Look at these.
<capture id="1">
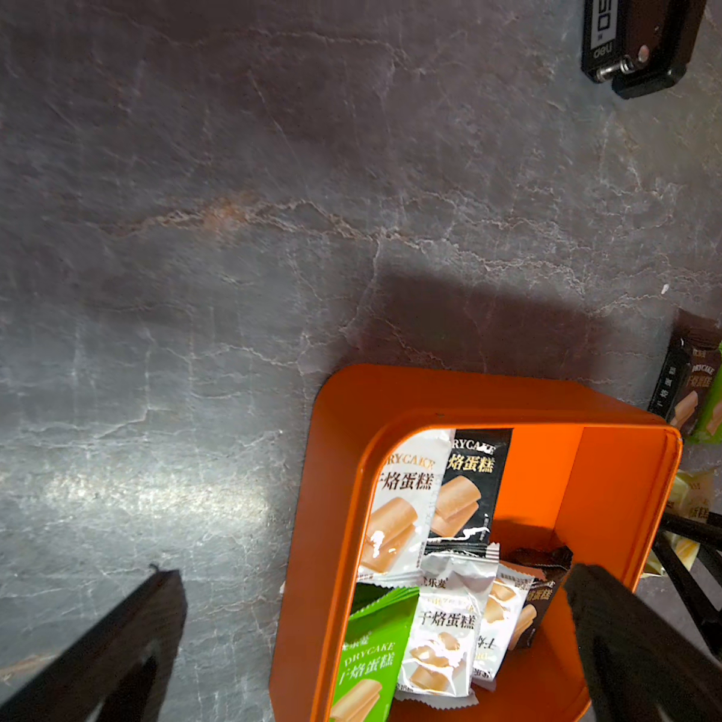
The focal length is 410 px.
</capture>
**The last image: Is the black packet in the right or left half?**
Right

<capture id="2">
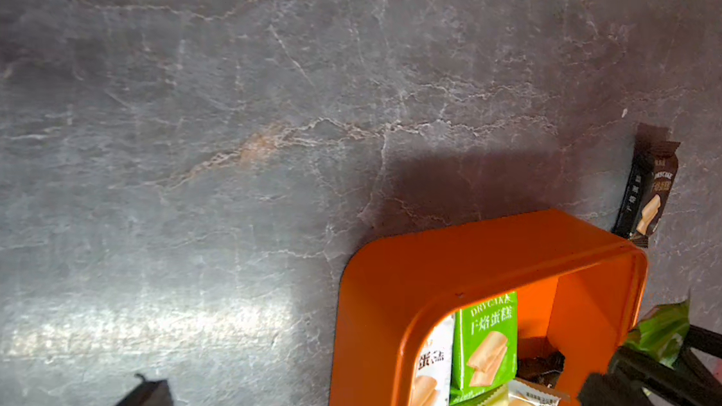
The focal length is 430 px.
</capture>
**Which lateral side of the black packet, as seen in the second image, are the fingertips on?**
Left

